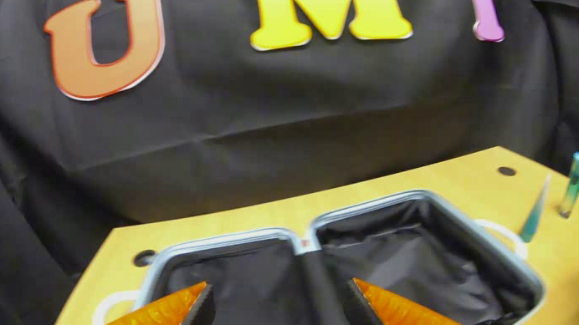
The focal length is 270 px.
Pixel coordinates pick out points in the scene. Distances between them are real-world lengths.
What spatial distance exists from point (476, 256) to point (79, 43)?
0.82 m

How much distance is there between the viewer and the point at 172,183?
0.51 m

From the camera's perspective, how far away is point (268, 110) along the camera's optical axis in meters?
0.49

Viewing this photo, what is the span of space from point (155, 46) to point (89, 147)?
273 mm

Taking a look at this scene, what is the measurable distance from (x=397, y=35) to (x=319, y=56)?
183mm

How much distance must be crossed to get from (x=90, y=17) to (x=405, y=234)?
77.4cm

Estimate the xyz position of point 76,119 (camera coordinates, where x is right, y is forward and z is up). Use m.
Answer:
(-0.446, 0.426, 0.111)

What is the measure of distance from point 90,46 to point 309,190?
0.60m

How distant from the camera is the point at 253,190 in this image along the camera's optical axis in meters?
0.55

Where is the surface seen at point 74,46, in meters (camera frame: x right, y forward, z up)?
(-0.452, 0.380, 0.292)

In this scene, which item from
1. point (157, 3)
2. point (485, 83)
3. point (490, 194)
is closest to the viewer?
point (157, 3)

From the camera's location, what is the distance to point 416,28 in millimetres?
469

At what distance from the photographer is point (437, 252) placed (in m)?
0.32

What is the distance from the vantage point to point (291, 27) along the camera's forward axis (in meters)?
0.44

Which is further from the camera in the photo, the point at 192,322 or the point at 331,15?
the point at 331,15

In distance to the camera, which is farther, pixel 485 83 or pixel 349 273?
pixel 485 83

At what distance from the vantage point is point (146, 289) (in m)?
0.26

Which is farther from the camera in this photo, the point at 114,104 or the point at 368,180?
the point at 368,180

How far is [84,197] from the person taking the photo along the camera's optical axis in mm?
486

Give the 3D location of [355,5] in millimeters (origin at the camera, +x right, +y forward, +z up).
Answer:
(132, 437, 357)

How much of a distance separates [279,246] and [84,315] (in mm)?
346

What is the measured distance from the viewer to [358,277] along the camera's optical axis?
315 mm

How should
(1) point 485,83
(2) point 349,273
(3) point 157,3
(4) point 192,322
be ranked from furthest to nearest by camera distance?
(1) point 485,83 → (3) point 157,3 → (2) point 349,273 → (4) point 192,322
